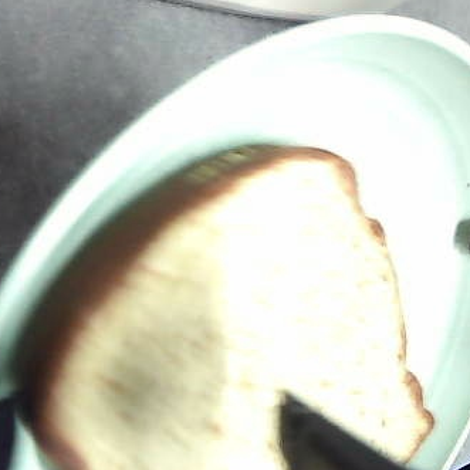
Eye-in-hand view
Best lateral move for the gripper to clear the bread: left.
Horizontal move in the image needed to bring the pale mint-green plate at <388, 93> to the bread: left.
